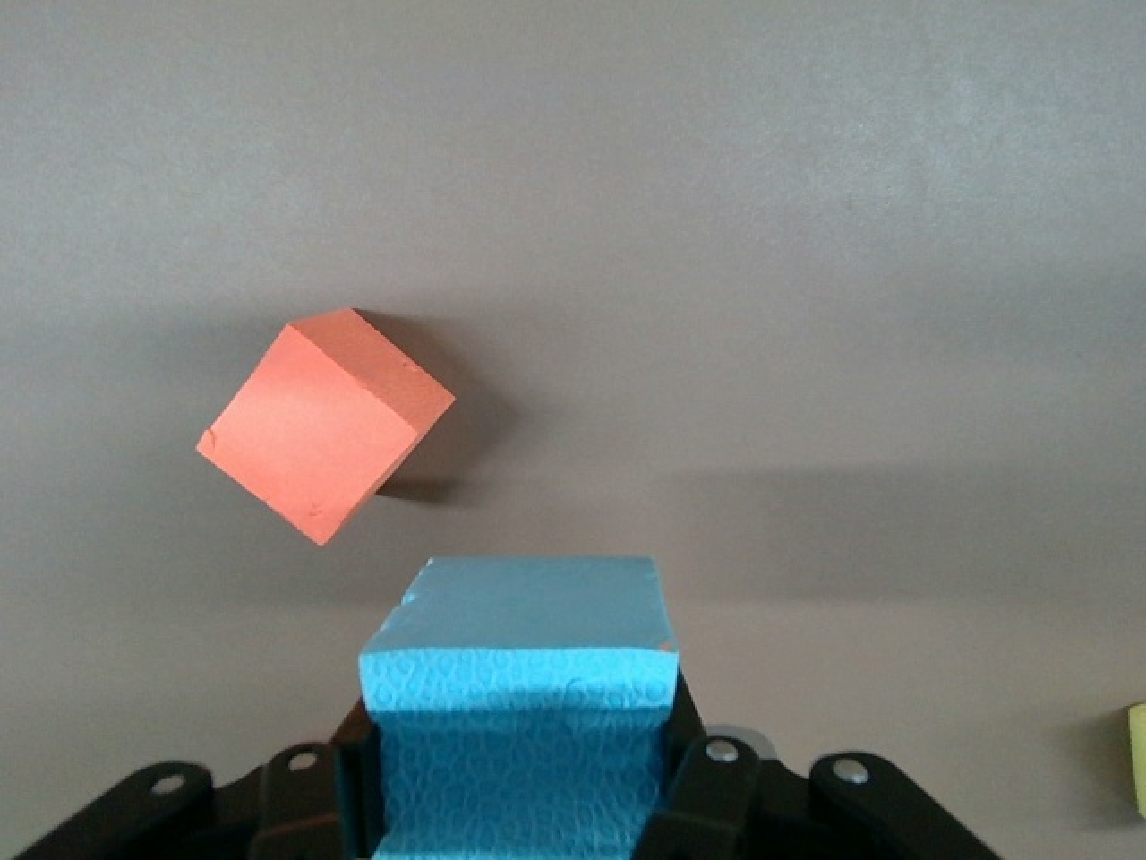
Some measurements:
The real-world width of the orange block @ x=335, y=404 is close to 5.9cm.
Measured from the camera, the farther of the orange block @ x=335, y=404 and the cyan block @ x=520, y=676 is the orange block.
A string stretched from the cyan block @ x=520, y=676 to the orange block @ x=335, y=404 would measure 15.2cm.
